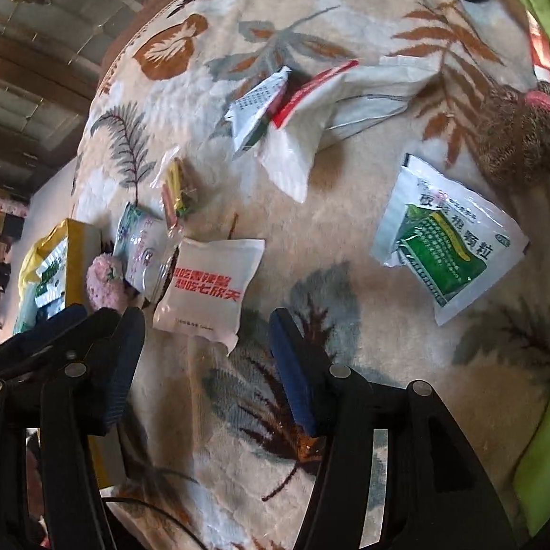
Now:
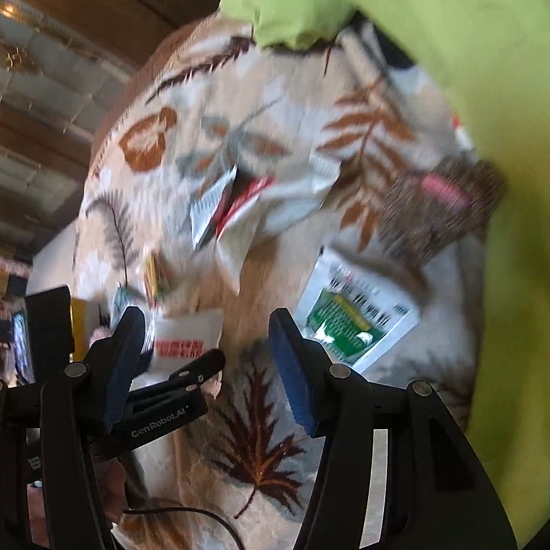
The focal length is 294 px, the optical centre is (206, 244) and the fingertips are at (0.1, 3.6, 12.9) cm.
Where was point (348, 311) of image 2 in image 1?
[448, 235]
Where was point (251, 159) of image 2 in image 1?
[305, 60]
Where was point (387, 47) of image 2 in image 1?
out of view
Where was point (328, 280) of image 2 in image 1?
[417, 195]
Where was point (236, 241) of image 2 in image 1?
[304, 132]
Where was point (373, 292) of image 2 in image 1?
[470, 217]
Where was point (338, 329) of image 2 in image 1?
[437, 256]
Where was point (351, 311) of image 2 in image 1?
[451, 234]
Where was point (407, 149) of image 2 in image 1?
[491, 69]
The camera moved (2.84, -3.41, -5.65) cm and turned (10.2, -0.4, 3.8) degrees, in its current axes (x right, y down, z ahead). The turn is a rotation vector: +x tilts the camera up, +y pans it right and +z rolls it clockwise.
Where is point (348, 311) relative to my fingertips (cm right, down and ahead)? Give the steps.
Same point in image 1: (448, 235)
Lens distortion: too large to triangulate
Depth: about 15.9 cm
Right of the camera: about 8.6 cm
Down from the camera: about 4.0 cm
Offset = (right, down, depth) - fingertips = (8.6, 4.0, 15.9) - (0.1, 3.6, 12.9) = (8.5, 0.4, 3.0) cm
Between the fingers? no
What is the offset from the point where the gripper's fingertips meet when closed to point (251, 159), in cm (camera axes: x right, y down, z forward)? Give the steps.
Same point in image 1: (305, 60)
Lens distortion: too large to triangulate
Depth: about 26.8 cm
Right of the camera: about 4.3 cm
Down from the camera: about -8.1 cm
Offset = (right, down, depth) - fingertips = (4.3, -8.1, 26.8) - (0.1, 3.6, 12.9) = (4.2, -11.7, 13.9) cm
Between the fingers? no
